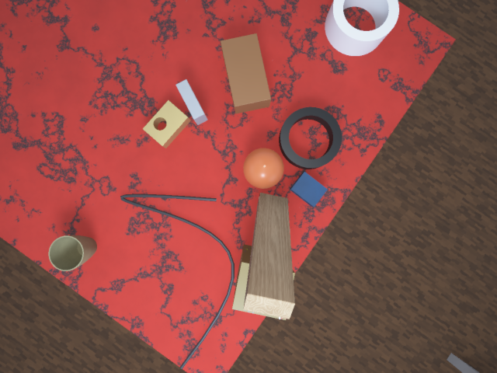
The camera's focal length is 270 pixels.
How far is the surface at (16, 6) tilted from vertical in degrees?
90
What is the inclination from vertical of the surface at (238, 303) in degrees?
89
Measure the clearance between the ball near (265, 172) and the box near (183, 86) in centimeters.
10.0
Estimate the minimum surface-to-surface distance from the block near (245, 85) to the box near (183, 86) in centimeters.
5.1
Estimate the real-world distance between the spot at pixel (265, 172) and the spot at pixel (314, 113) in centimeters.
14.4
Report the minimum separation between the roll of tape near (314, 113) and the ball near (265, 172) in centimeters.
1.3
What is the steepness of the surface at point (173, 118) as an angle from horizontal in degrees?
0
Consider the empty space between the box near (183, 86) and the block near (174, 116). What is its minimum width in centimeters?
0.7
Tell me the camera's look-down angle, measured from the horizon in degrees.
88
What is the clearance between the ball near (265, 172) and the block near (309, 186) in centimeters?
2.6
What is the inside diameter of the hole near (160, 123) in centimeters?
2.3
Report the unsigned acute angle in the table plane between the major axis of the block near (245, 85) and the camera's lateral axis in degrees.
78
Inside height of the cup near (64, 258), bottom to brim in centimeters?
5.4
